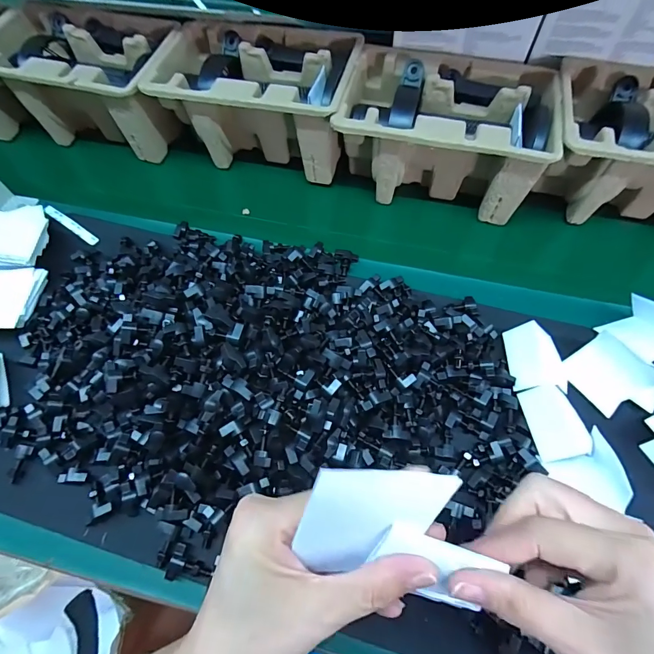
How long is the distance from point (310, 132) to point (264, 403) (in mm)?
301

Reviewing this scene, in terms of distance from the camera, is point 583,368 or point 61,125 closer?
point 583,368

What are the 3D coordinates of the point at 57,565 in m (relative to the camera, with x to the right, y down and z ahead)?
(-0.218, 0.193, 0.319)

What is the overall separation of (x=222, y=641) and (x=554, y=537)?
5.95 inches

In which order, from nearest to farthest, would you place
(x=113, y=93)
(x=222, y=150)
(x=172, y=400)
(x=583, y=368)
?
(x=172, y=400), (x=583, y=368), (x=113, y=93), (x=222, y=150)

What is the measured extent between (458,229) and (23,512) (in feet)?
1.791

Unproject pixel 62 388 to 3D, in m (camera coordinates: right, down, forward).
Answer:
(-0.238, 0.055, 0.356)

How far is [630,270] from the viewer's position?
0.491m

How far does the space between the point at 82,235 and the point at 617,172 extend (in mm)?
573

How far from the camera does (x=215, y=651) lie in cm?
16.6

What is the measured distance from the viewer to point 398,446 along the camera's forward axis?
1.106 feet

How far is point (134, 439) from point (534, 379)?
1.134 ft

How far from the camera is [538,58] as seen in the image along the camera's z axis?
44.0cm

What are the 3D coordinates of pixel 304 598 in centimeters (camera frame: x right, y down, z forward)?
(-1.0, 11.7, 17.1)

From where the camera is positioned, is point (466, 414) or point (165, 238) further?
point (165, 238)

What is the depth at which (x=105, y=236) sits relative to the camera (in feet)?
1.511

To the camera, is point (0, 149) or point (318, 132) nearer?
point (318, 132)

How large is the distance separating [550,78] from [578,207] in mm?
141

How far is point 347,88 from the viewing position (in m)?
0.416

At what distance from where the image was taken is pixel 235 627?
0.548ft

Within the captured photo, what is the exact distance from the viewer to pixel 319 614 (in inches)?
6.68

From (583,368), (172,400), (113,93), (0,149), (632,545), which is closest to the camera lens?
(632,545)

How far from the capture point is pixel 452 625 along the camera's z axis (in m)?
0.290
